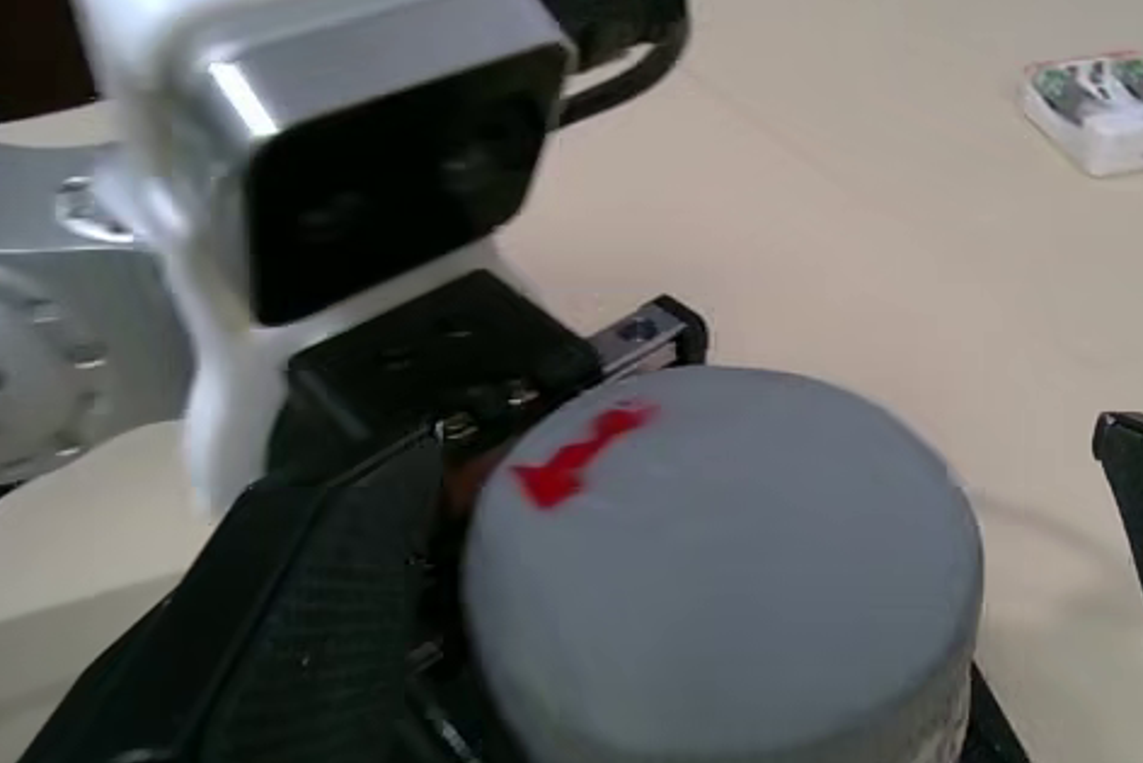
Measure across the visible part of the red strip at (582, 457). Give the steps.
True span ≈ 1.5 cm
Edge pixels: (525, 493), (655, 413)
Span in the image = √((655 - 525)² + (493 - 413)²) = 153 px
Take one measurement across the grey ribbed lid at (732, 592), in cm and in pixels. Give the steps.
True span ≈ 4.7 cm
Edge pixels: (466, 592), (979, 592)
Span in the image = 979 - 466 = 513 px
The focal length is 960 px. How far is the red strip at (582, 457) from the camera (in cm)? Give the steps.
Distance = focal length · true span / span in the image = 960 · 1.5 / 153 = 9.4 cm
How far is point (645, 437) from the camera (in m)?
0.095
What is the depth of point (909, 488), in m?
0.090
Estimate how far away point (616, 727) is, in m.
0.075
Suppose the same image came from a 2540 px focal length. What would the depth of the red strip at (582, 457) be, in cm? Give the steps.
Distance = focal length · true span / span in the image = 2540 · 1.5 / 153 = 24.9 cm
